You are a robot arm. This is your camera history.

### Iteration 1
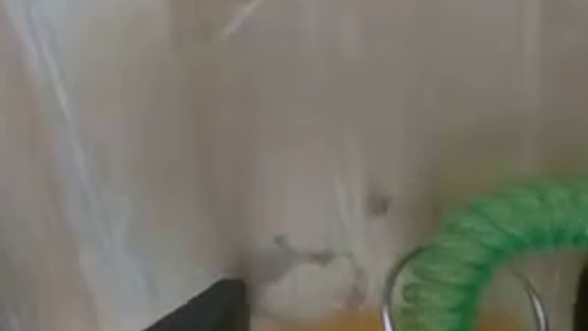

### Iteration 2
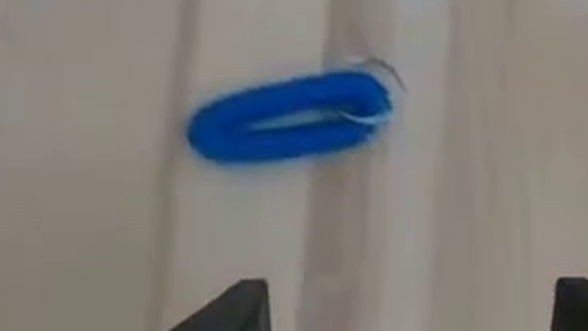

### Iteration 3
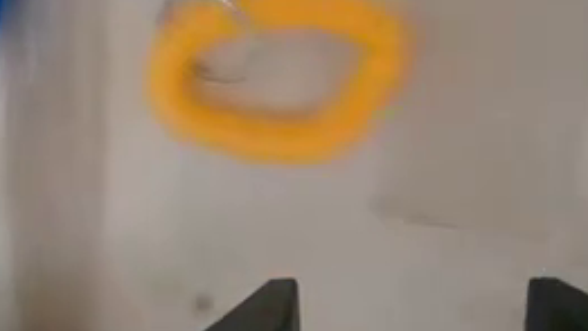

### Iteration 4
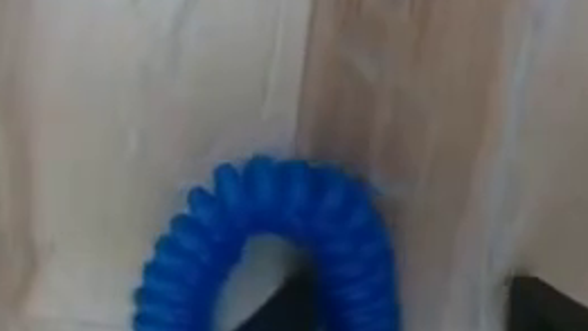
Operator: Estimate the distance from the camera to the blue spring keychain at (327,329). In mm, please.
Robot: 94 mm.
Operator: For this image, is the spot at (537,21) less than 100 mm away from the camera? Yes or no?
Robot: Yes.
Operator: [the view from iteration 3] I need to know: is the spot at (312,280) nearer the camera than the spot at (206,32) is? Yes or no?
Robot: No.
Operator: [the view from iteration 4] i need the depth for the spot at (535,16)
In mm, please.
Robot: 85 mm.
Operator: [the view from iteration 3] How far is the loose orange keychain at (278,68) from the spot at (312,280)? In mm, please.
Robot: 60 mm.
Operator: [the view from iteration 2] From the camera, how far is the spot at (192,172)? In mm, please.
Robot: 219 mm.
